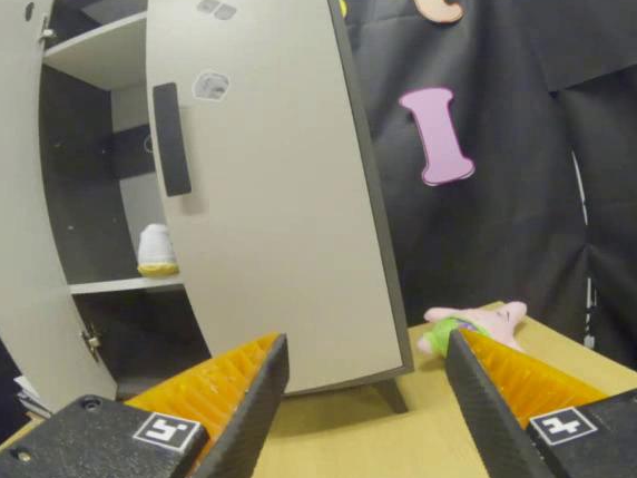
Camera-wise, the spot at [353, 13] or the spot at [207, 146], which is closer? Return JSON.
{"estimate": "spot at [207, 146]"}

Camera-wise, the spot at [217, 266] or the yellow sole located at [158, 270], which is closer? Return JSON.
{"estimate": "spot at [217, 266]"}

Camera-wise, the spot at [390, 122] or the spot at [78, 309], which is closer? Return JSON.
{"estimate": "spot at [78, 309]"}

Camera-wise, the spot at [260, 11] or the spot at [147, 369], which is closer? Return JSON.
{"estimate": "spot at [260, 11]"}

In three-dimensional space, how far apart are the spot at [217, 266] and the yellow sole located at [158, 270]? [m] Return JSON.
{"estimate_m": 0.142}

